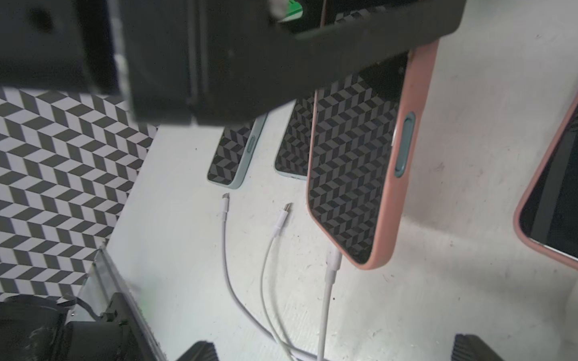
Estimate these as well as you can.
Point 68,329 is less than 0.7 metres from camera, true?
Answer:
yes
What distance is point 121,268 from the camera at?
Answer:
about 0.465 metres
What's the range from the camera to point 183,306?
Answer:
about 0.307 metres
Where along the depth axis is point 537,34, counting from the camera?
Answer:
about 0.149 metres
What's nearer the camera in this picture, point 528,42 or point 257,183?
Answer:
point 528,42
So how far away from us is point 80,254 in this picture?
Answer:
about 0.581 metres
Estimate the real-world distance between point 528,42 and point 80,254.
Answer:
about 0.746 metres
